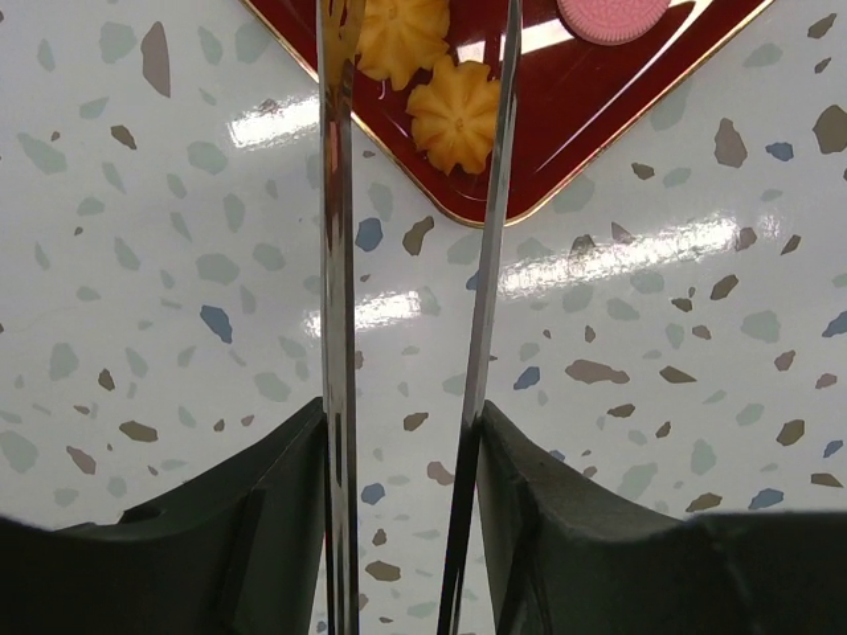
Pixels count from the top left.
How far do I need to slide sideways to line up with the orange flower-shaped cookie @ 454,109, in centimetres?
Right 1.8 centimetres.
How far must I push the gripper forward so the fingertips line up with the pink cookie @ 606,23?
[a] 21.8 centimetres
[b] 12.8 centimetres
[b]
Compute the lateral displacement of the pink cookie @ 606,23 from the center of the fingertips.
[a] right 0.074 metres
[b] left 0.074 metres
[a]
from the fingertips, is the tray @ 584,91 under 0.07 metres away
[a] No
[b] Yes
[a]
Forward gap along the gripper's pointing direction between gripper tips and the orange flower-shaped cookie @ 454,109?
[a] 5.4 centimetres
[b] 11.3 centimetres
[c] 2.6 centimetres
[b]
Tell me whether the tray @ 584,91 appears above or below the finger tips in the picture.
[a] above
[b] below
[a]
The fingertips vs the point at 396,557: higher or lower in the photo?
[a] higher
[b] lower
[a]
